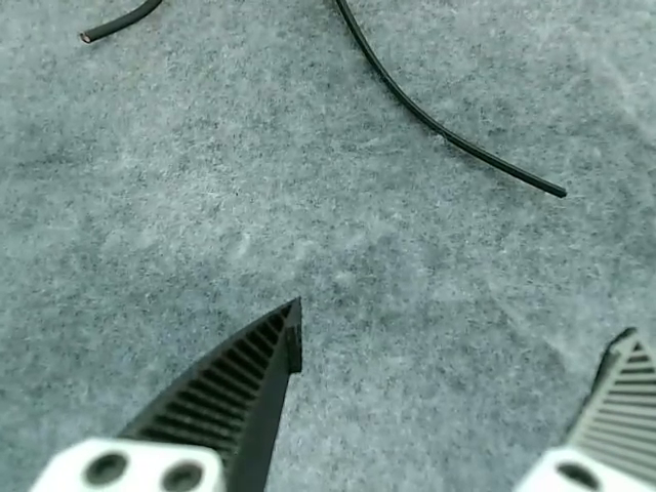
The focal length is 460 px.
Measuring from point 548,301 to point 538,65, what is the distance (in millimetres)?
95

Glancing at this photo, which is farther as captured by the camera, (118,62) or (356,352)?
(118,62)

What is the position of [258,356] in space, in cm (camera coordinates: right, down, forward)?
(-1.6, 2.5, 10.7)

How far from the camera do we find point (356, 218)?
0.18 metres

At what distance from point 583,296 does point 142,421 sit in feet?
0.49

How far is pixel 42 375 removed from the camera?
0.576 feet

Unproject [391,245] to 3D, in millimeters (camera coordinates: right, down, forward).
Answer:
(24, -1, 174)

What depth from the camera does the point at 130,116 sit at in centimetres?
19.7

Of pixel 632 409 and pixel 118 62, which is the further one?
pixel 118 62

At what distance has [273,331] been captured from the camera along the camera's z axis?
11.6 cm

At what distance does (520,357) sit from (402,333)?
0.04 meters

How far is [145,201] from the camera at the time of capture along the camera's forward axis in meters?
0.19

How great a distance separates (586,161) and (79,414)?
211 mm

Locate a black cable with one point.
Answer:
[443, 131]

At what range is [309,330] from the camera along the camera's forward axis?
6.71 inches

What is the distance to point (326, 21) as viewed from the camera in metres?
0.20

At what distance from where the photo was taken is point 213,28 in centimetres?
20.3

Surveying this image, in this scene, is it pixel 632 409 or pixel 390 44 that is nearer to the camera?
pixel 632 409
